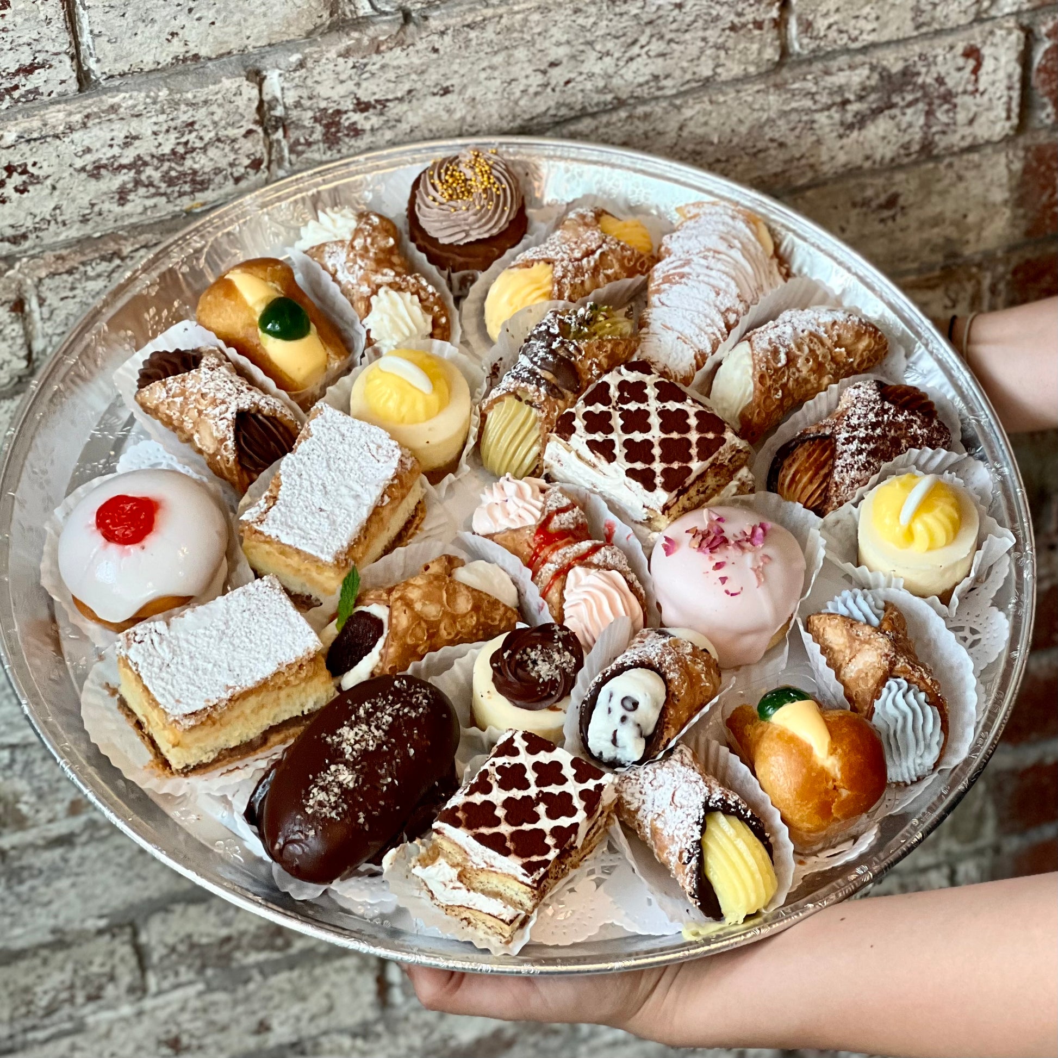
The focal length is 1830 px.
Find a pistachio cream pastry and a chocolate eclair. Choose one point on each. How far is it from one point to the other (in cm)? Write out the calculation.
Pistachio cream pastry: at (699, 835), depth ≈ 67.2 cm
Chocolate eclair: at (358, 779), depth ≈ 67.3 cm
Difference across the image ≈ 12.7 cm
Depth difference = 67.3 − 67.2 = 0.1 cm
Total distance = √(difference across the image² + depth difference²) = √(12.7² + 0.1²) = 12.7 cm
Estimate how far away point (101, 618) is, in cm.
73.6
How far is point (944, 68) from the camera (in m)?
0.929
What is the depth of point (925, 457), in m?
0.780
